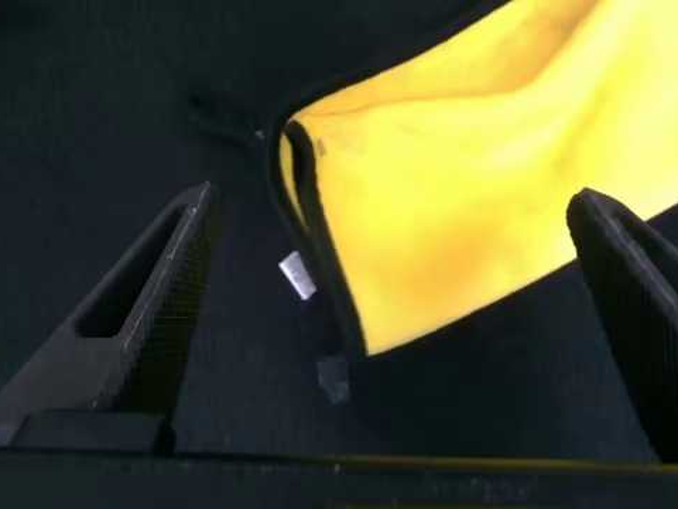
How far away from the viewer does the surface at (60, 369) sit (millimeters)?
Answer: 76 mm
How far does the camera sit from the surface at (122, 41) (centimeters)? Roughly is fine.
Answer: 24 cm
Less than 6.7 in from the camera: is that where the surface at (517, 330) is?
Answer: nope
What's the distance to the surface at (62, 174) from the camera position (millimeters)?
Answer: 231 mm
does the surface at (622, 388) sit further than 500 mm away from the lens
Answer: nope
